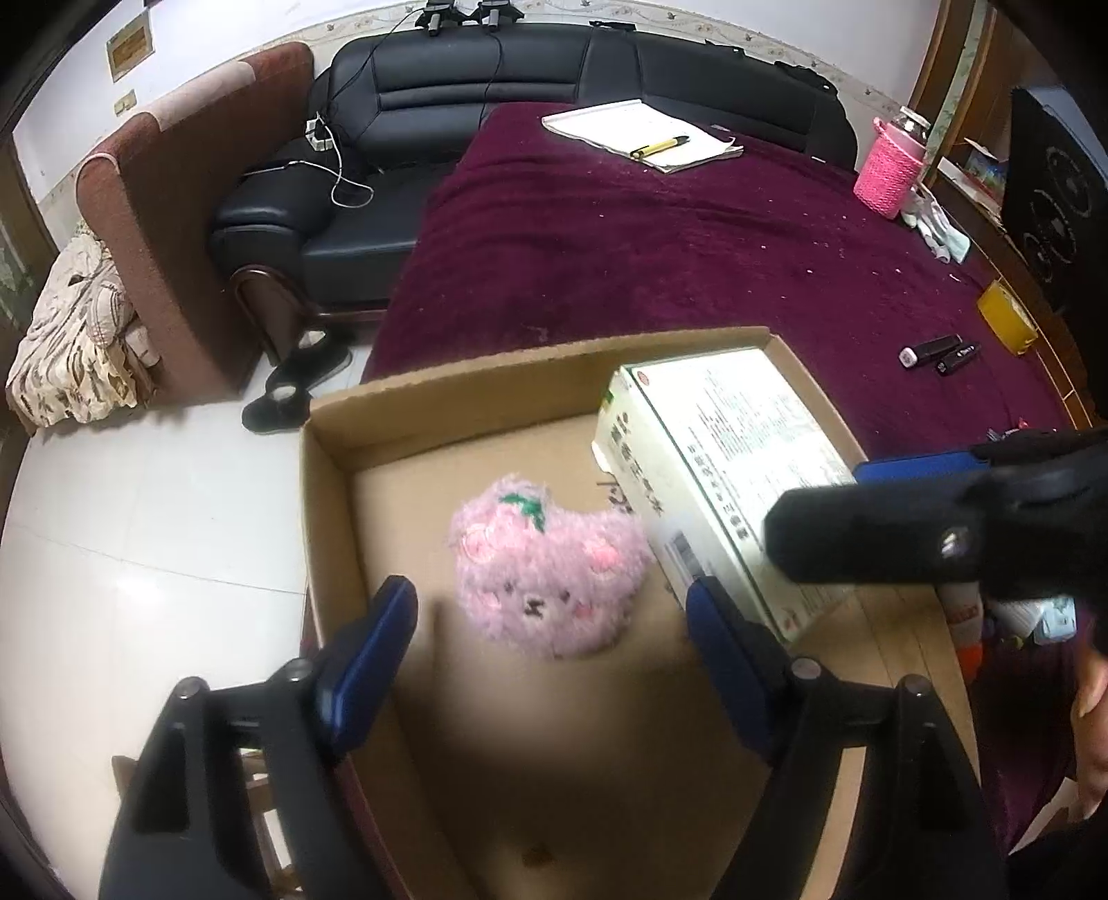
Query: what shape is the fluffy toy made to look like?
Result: a bear's head with rounded ears
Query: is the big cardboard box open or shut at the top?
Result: It's open at the top.
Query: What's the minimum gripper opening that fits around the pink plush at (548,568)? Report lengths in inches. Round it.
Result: 2
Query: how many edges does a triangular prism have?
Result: A triangular prism has nine edges.
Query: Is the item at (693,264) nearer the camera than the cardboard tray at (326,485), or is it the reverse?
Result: cardboard tray
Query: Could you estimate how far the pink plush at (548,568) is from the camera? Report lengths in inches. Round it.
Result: 4
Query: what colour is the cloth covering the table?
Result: It's a dark purple-maroon.
